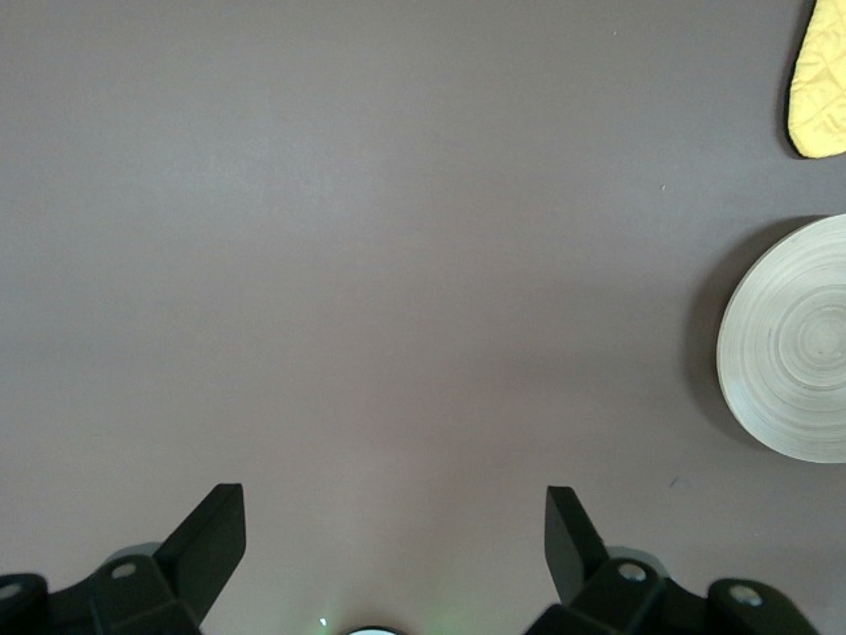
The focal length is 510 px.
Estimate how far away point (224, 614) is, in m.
0.724
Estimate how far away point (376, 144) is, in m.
0.598
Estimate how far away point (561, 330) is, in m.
0.635
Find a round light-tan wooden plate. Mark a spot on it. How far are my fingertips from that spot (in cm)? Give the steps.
Where the fingertips would meet: pixel (395, 517), depth ≈ 16.4 cm
Round light-tan wooden plate: pixel (792, 345), depth ≈ 61.8 cm
Ahead = object depth - fingertip depth = 61.8 - 16.4 = 45.4 cm
Right of the fingertips ≈ 45.5 cm
Down from the fingertips ≈ -3.5 cm
Straight-line distance = √(ahead² + right² + down²) = √(45.4² + 45.5² + (-3.5)²) = 64.4 cm
